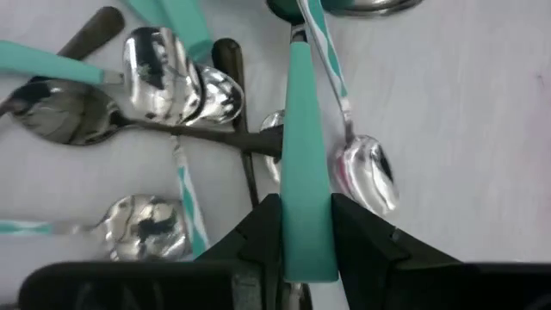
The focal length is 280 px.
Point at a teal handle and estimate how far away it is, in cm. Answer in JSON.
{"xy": [308, 244], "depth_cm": 9.0}
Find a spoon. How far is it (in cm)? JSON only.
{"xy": [140, 231], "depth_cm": 16.1}
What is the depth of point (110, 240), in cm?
16.0
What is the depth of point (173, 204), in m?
0.17
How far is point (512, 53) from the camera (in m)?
0.22
